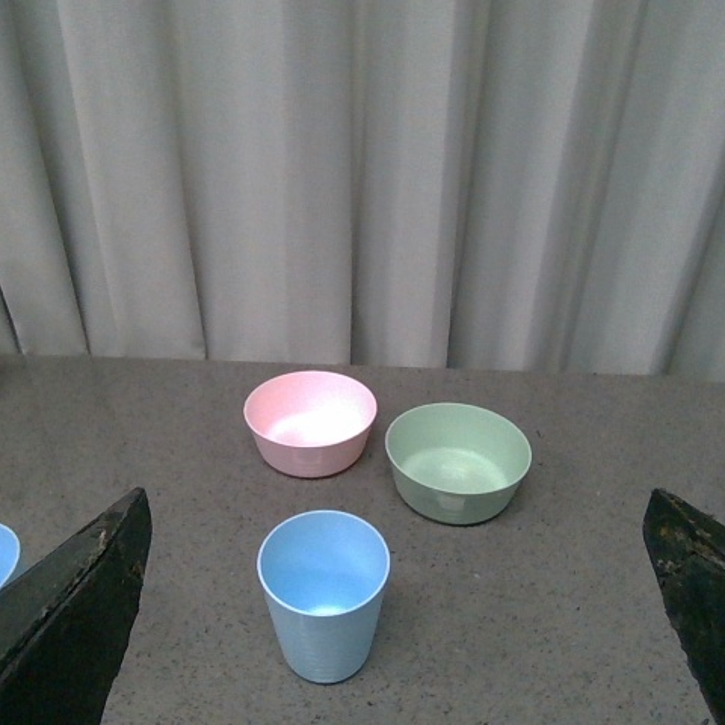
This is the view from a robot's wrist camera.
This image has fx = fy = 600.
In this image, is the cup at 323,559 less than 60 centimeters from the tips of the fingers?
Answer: yes
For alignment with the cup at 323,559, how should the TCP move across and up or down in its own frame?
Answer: 1.7 centimeters to the left, then 23.9 centimeters down
